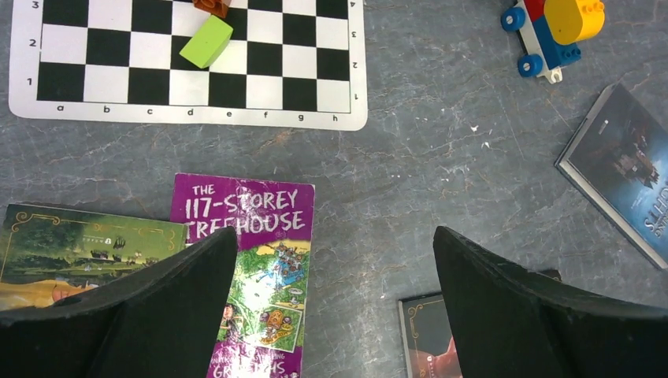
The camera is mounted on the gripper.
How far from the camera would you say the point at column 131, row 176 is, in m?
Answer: 0.319 meters
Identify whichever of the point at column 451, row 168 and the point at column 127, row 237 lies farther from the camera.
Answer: The point at column 451, row 168
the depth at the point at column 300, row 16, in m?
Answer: 0.373 meters
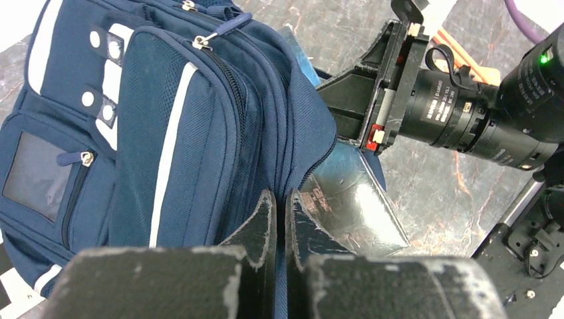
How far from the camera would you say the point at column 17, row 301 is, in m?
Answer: 0.348 meters
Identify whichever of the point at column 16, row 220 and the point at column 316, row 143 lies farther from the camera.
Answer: The point at column 16, row 220
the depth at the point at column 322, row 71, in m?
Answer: 0.436 meters
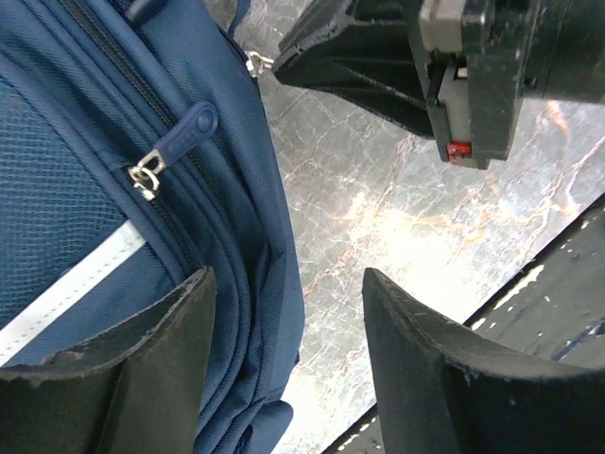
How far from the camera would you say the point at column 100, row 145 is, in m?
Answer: 0.140 meters
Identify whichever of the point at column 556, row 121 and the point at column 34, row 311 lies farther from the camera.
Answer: The point at column 556, row 121
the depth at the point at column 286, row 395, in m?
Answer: 0.280 meters
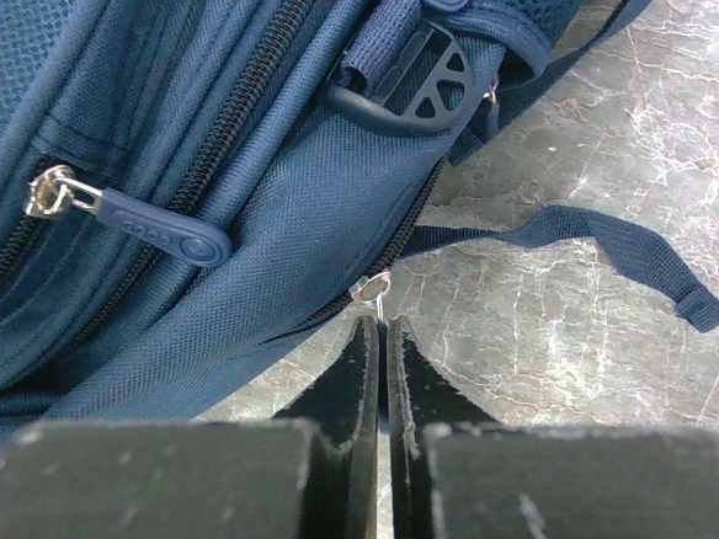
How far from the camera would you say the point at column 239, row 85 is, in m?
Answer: 0.126 meters
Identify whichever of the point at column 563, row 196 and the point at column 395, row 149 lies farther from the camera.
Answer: The point at column 563, row 196
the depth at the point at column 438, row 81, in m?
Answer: 0.122 meters
